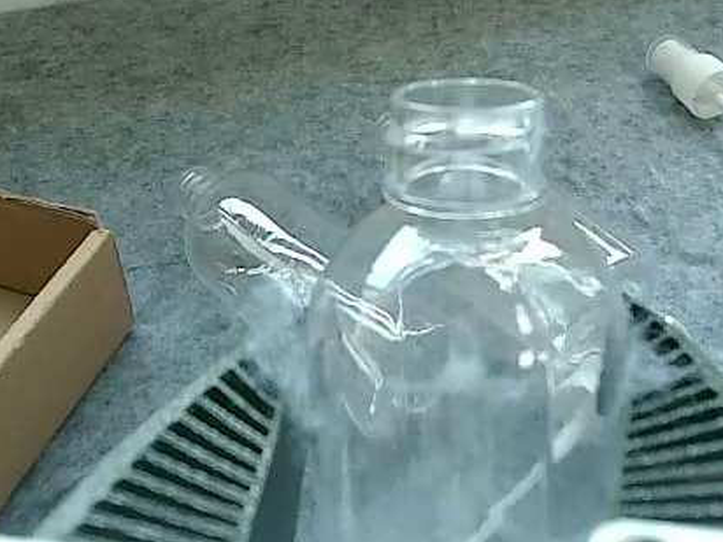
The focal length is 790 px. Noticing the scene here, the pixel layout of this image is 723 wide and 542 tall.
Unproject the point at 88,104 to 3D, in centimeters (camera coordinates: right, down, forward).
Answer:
(-12.9, -7.9, 37.2)

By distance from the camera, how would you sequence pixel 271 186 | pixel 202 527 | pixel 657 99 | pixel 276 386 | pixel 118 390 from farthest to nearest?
pixel 657 99
pixel 271 186
pixel 118 390
pixel 276 386
pixel 202 527

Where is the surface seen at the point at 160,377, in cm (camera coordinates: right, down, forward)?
(-6.3, 3.3, 25.4)

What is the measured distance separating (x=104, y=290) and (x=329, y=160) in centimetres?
12.8

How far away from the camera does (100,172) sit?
33.3 centimetres

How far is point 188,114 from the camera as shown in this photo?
0.367 metres

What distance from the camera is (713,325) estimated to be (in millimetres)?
272

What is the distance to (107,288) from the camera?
244mm

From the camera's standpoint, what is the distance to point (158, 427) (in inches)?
4.21

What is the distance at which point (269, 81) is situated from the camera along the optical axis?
0.390 meters

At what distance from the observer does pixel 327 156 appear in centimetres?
34.2

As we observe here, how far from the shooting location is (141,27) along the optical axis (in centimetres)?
43.2

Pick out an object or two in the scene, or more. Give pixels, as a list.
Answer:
- clear uncapped bottle (467, 283)

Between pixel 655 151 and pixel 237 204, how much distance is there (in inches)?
7.29

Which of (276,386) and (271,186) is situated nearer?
(276,386)

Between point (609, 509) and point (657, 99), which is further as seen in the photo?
point (657, 99)

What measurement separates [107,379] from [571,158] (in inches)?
8.31

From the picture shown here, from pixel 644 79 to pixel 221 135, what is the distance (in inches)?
8.43
